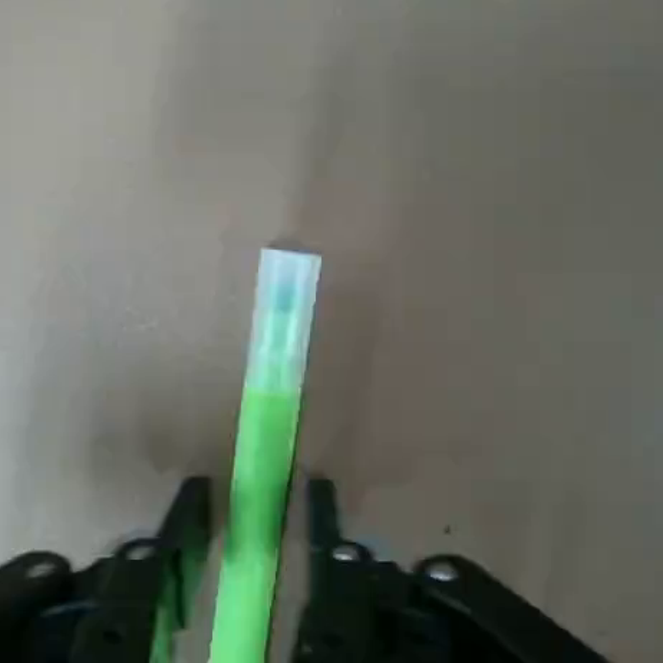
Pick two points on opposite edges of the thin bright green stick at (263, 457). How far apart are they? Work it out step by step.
Physical size ≈ 1.6 cm
Opposite edges: (234, 454), (294, 462)
Apparent size = √((294 − 234)² + (462 − 454)²) = 61 px
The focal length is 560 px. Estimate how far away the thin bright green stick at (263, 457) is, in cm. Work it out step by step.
Distance from the camera = focal length × physical size ÷ apparent size = 560 × 1.6 ÷ 61 = 14.7 cm
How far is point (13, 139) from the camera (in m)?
0.14
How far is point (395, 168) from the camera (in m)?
0.14
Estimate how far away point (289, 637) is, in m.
0.16
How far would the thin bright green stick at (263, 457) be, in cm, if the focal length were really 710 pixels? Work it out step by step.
Distance from the camera = focal length × physical size ÷ apparent size = 710 × 1.6 ÷ 61 = 18.6 cm
